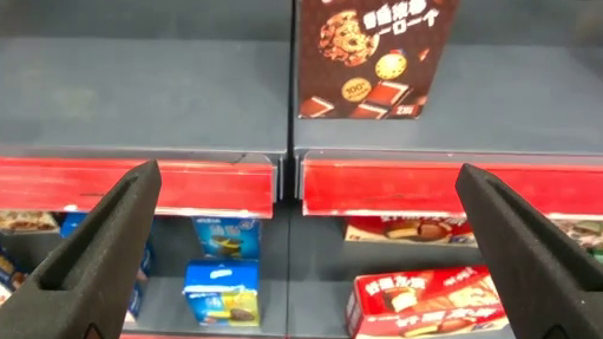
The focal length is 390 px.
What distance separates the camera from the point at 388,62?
271mm

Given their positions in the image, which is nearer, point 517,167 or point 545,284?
point 545,284

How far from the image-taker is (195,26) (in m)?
0.380

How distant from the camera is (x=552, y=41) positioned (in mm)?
382

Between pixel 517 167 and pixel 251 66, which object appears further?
pixel 251 66

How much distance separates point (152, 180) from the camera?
4.56 inches

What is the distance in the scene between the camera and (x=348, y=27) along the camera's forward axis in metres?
0.249

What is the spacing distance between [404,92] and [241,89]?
131 mm

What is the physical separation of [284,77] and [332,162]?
0.099m

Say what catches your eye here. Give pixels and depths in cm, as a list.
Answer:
- brown cookie box [373, 39]: 25.7 cm

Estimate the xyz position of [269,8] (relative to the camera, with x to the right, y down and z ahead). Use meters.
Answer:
(-0.034, -0.169, 0.410)

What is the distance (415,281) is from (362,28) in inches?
16.26

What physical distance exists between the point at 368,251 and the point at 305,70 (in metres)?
0.503

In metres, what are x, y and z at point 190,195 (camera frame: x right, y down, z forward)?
(-0.083, 0.019, 0.284)

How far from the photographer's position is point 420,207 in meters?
0.300

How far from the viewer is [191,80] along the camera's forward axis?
12.87 inches

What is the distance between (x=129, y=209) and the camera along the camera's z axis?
0.097 meters
